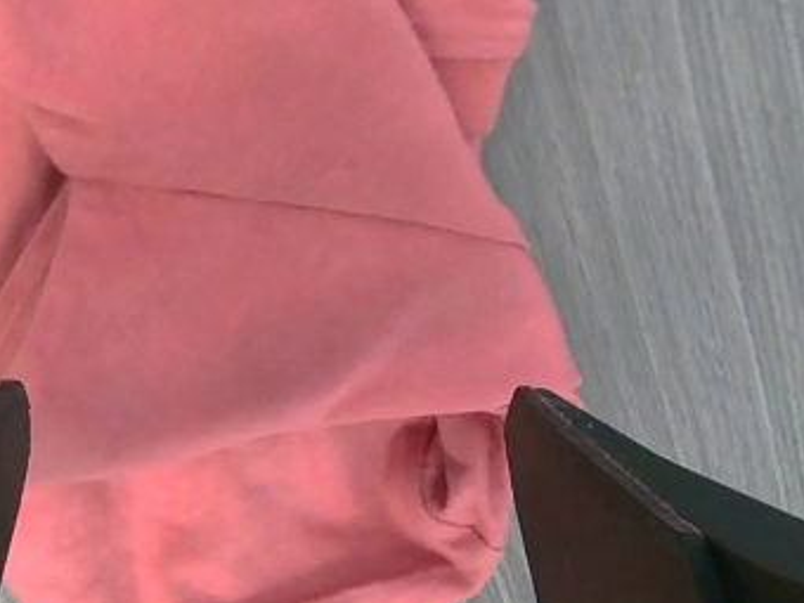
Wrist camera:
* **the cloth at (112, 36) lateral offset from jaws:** 1.1 inches to the left
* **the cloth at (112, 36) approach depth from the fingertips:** 2.5 inches
